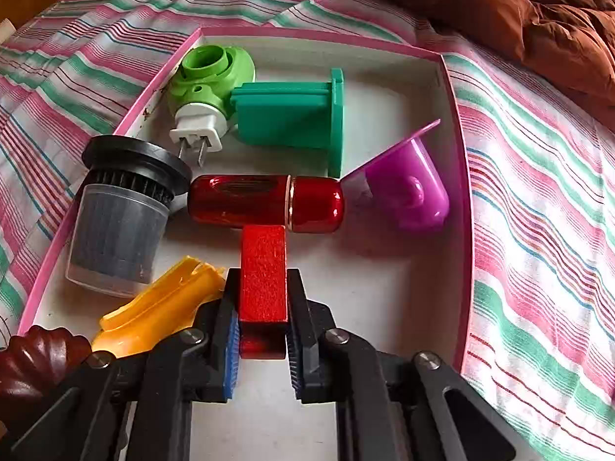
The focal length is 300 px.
Query: I need the image direction: is the red capsule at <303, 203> up or down from the red block at <262, 276> in this shot?
Result: Up.
Query: Is the red block at <262, 276> broader than 3 cm?
Result: Nope.
